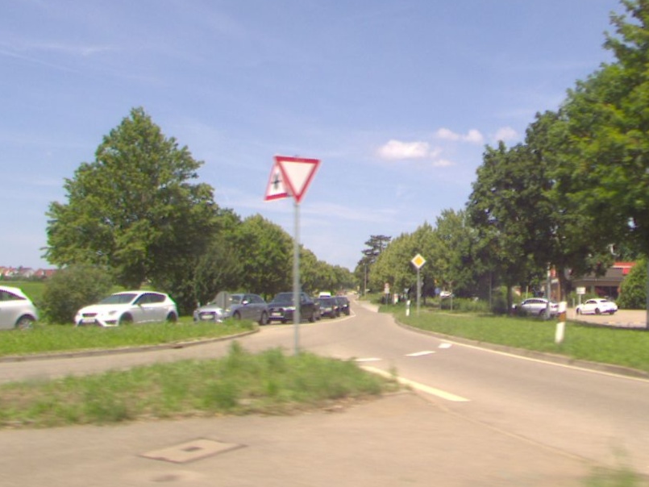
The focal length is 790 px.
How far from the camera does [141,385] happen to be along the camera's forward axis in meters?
9.46

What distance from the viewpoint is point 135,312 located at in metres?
28.9

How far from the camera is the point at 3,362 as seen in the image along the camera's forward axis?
53.9 ft

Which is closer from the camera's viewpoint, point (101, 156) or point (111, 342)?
point (111, 342)

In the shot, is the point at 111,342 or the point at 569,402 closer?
the point at 569,402

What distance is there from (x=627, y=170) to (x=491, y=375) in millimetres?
12176

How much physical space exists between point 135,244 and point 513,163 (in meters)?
20.1

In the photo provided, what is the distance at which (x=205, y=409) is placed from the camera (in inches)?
339

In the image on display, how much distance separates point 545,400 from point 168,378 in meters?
4.73

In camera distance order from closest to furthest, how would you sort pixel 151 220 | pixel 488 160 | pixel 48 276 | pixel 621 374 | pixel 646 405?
1. pixel 646 405
2. pixel 621 374
3. pixel 48 276
4. pixel 151 220
5. pixel 488 160

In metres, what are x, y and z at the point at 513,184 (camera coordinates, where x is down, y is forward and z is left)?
(-3.15, 42.65, -10.39)

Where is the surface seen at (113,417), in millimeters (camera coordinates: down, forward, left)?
(1700, 8356, 2105)

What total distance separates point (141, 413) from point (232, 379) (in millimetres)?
975

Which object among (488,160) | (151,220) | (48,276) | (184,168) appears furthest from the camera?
(488,160)

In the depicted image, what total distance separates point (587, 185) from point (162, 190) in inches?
914

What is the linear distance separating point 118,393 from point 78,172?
35.9 m

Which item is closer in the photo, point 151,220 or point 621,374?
point 621,374

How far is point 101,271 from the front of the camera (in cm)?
3924

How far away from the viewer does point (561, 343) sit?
691 inches

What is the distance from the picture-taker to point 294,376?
974cm

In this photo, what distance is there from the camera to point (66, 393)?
8628 mm

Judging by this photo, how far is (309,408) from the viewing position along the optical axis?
8900 mm

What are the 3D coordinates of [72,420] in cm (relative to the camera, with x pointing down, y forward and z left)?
(171, 833, 249)
